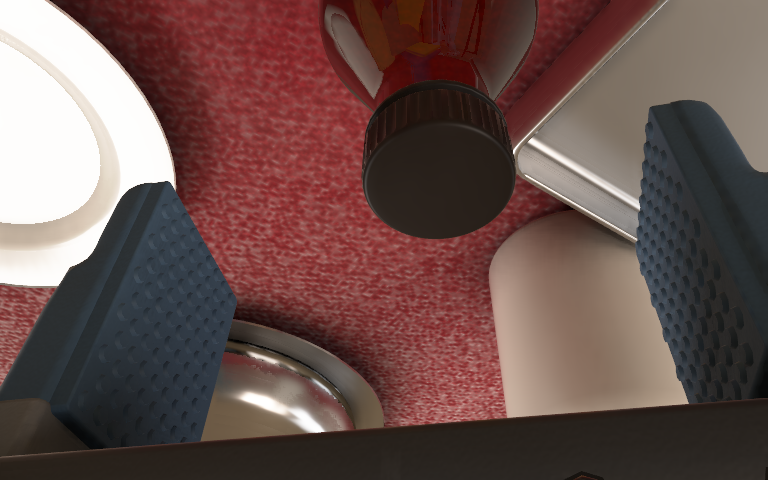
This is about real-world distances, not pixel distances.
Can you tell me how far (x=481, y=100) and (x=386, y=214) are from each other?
0.031 metres

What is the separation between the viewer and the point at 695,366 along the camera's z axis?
101 mm

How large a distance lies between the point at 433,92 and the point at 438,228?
30 millimetres

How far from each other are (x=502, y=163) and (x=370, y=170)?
0.087 ft

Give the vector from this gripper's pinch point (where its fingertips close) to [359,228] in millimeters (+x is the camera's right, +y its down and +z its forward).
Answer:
(-21, -2, 257)

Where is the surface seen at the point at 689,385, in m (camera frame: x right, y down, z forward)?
(0.051, 0.024, 0.106)

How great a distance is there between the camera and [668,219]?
4.23 inches

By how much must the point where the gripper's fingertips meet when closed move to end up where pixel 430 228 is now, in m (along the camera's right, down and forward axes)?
(0.005, 0.002, 0.008)

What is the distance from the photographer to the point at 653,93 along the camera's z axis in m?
0.313

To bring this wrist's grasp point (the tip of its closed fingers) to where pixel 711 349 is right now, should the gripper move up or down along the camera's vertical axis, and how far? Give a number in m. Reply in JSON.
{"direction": "down", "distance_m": 0.021}

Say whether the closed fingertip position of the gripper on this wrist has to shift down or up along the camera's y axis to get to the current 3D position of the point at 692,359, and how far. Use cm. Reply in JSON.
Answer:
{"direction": "down", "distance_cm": 2.4}

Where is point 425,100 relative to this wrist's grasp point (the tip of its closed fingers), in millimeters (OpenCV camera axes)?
(3, -23, -5)

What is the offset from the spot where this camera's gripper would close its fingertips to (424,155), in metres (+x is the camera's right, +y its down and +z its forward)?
(0.002, -0.012, -0.006)

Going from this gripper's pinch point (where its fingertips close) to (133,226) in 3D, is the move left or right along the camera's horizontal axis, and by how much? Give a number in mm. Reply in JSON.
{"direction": "left", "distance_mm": 52}

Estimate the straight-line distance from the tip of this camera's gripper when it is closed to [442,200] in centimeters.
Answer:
0.8

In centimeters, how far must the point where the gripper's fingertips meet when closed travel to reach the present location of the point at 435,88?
2.7

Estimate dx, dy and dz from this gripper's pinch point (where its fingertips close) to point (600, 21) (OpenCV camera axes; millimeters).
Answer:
(90, -92, 149)

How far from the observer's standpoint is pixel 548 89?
29.5 centimetres

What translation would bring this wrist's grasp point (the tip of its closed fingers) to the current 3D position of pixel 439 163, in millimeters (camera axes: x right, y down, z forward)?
(5, -11, -5)

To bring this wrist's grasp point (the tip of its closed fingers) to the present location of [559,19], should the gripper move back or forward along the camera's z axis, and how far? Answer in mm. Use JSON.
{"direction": "forward", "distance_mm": 161}
